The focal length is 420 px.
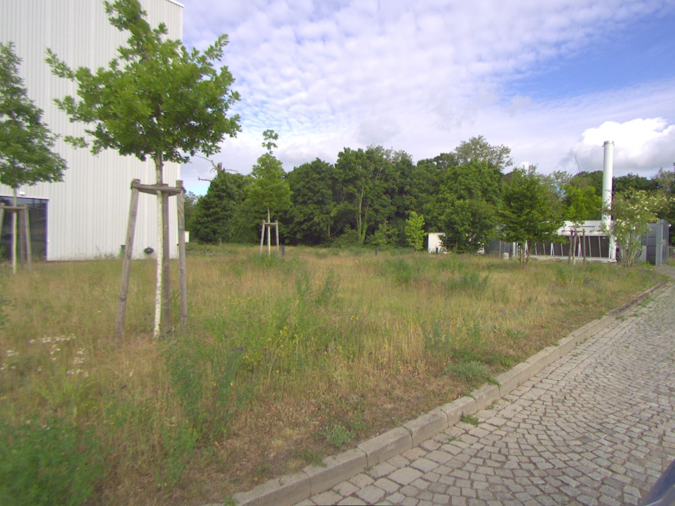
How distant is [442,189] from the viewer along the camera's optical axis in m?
56.3

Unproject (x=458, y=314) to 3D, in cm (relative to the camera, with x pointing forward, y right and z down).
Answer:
(763, 224, 110)

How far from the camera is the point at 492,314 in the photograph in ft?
25.3

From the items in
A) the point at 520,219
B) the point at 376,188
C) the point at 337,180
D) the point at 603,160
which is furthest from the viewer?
the point at 337,180

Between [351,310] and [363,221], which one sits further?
[363,221]

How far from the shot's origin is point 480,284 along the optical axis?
36.1 ft

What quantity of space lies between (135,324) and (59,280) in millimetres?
5422

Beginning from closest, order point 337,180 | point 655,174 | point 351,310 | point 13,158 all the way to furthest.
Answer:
point 351,310, point 13,158, point 655,174, point 337,180

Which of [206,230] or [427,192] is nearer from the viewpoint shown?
[206,230]

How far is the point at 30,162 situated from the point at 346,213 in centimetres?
6901

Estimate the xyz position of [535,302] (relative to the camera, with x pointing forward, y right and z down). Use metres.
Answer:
(9.23, 4.46, 1.07)

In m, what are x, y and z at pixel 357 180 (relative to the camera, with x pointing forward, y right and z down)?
(70.85, 3.59, -11.87)

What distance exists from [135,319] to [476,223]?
33480mm

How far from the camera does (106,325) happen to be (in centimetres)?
634

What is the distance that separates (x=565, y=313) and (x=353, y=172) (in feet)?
207

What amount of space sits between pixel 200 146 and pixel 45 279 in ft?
17.0

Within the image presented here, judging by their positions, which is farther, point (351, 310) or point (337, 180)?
point (337, 180)

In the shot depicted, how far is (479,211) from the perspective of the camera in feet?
117

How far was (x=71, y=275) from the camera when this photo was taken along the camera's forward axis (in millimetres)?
10423

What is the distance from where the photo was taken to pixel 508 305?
9293 mm

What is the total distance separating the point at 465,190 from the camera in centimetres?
5467

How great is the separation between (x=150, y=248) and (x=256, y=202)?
347 inches

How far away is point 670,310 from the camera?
9640 millimetres
